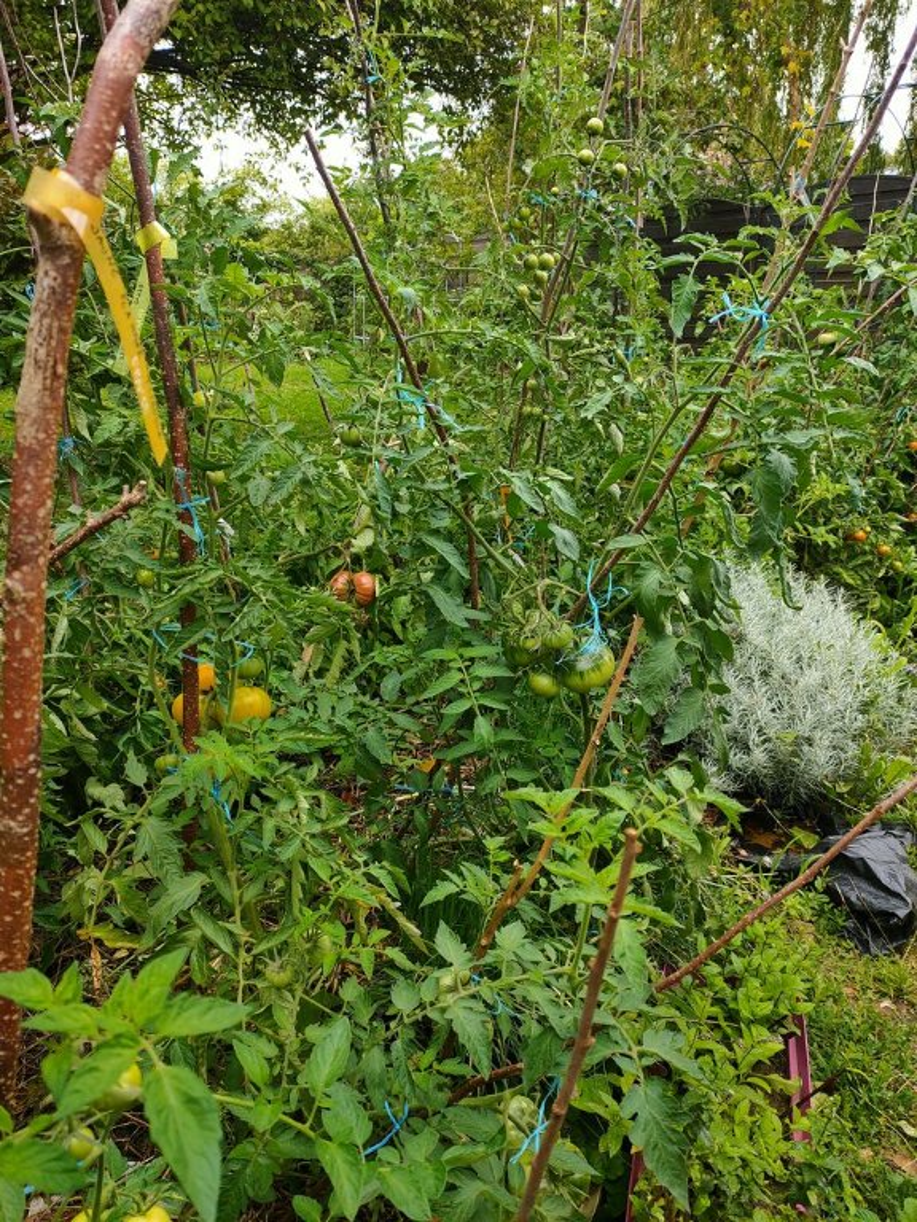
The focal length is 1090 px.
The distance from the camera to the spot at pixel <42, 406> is 0.79 m.
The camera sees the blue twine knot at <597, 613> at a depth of 1.45 m.
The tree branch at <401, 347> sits 1.39 m from the camera.
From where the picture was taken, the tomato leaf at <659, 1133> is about 1.09 m away.
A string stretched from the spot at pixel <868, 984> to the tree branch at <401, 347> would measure 1.40 m.
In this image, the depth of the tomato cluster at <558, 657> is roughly 1.41 m.
